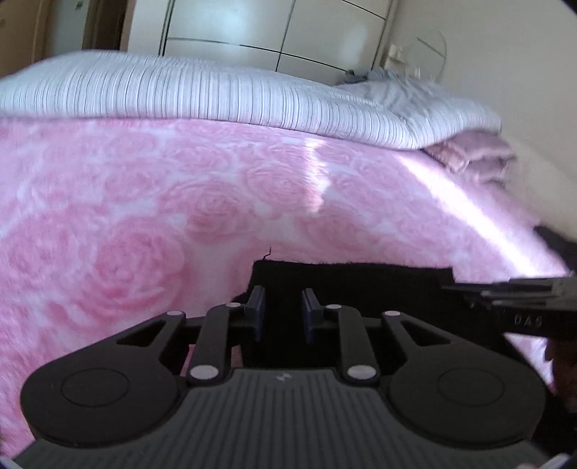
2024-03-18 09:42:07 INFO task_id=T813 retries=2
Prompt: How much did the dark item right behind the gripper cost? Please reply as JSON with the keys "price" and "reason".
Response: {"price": null, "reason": "The photo doesn't show what it cost, so I can't tell."}

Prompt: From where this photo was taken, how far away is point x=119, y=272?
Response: 0.182 metres

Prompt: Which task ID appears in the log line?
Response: The task ID in the log line is T813.

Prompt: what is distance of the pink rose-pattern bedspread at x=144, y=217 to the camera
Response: 0.249 metres

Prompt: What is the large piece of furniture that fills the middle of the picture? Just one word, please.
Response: Bed

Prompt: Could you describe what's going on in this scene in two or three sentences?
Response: The view looks across a bed covered in a pink floral spread, with a rolled-up white quilted item lying along the far side. Black gripper parts fill the bottom of the view, and a dark, fabric-like item sits just beyond them. Pale panels and a light wall are in the background.

